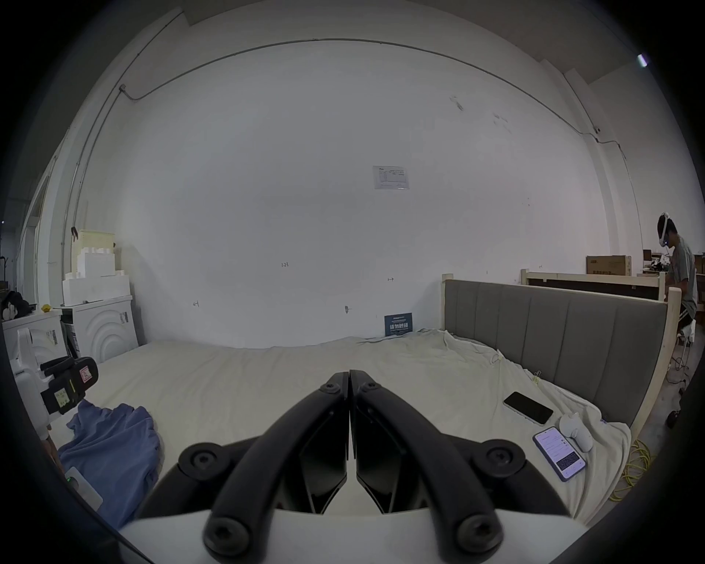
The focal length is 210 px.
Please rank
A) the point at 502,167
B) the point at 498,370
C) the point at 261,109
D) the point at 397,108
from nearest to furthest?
1. the point at 498,370
2. the point at 261,109
3. the point at 397,108
4. the point at 502,167

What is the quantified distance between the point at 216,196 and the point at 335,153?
800mm

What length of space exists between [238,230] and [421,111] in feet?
5.06

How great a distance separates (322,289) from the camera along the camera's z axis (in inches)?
46.41

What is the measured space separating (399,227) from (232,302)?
3.609 ft

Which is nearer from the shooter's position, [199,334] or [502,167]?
[199,334]

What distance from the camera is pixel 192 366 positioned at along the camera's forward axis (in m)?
0.75

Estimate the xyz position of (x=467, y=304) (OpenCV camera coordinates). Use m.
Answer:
(0.556, 0.105, 0.916)

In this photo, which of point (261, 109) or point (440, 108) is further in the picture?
point (440, 108)

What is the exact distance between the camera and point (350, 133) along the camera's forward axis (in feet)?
3.73

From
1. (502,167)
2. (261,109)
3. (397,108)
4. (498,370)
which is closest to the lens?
(498,370)

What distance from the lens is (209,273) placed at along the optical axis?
1.10 metres

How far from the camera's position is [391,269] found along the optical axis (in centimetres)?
121.6

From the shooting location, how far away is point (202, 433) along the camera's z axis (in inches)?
14.13

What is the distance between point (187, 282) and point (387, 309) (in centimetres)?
130.3

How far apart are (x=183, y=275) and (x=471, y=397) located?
1613 mm

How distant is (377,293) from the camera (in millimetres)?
1213

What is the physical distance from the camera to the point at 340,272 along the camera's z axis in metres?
1.18

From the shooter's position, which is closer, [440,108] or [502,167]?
[440,108]

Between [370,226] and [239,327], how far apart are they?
0.99 meters

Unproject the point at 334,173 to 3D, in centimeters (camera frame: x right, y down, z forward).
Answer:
(-10.9, -65.4, 114.6)

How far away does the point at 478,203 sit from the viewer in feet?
4.12

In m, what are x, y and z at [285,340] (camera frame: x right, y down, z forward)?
(-0.398, 0.340, 1.164)
